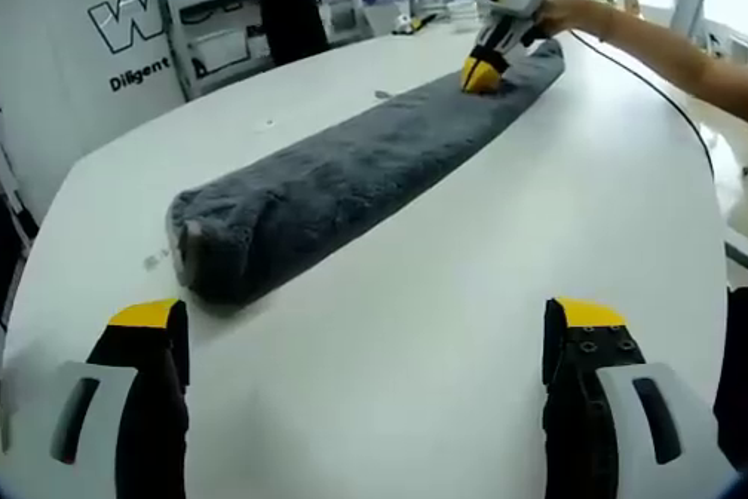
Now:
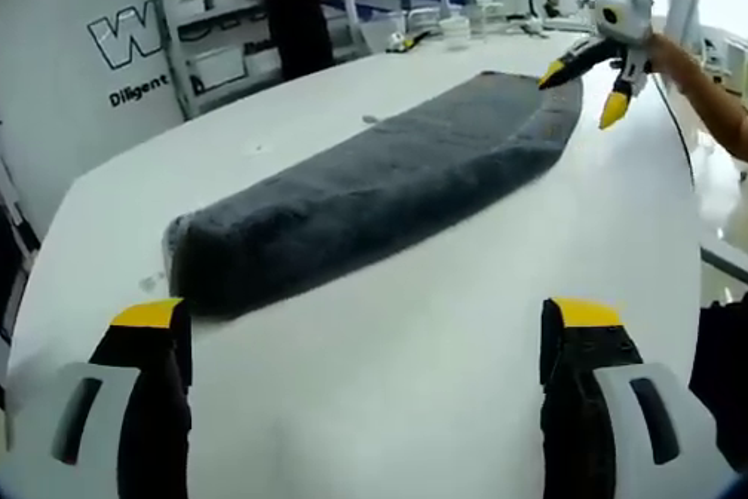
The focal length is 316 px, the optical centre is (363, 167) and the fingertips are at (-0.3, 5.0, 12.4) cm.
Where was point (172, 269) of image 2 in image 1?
[177, 247]
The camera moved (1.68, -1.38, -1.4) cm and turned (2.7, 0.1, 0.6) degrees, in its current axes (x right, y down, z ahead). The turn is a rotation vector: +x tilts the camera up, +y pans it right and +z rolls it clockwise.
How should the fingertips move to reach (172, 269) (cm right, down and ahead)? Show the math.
Same point in image 1: (177, 247)
Lens distortion: too large to triangulate
Estimated depth ≈ 18.6 cm
Right of the camera ≈ -13.6 cm
Down from the camera ≈ 7.3 cm
Offset = (right, down, depth) - fingertips = (-13.6, 7.3, 18.6) - (-0.3, 5.0, 12.4) = (-13.3, 2.3, 6.2) cm
Would closing now pinch that exact spot? no
